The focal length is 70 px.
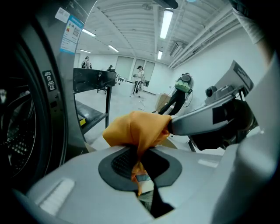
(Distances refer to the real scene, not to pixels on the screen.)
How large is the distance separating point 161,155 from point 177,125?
4.1cm

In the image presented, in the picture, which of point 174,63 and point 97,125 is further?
point 174,63

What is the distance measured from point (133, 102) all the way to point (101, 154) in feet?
7.943

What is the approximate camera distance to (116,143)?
3.92 inches

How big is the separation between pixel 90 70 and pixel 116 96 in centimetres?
237.1

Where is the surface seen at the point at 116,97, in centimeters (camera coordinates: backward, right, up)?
(-254.0, -87.0, 57.1)

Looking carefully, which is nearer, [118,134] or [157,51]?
[118,134]

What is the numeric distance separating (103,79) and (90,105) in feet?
4.840

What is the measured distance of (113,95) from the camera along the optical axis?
2.634 m

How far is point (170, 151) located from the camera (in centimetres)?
6.9

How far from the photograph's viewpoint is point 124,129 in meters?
0.097

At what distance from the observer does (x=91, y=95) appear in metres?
2.136

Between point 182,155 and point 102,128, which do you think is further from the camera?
point 102,128

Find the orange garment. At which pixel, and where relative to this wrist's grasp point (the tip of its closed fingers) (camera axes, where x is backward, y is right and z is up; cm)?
(136,131), offset (1.8, -1.0, 2.3)

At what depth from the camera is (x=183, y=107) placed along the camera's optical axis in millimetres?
1692

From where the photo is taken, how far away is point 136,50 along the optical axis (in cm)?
343.5

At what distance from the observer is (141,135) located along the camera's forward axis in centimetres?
8.8

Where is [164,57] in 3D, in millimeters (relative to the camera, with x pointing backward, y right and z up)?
(-3256, 1608, 3357)
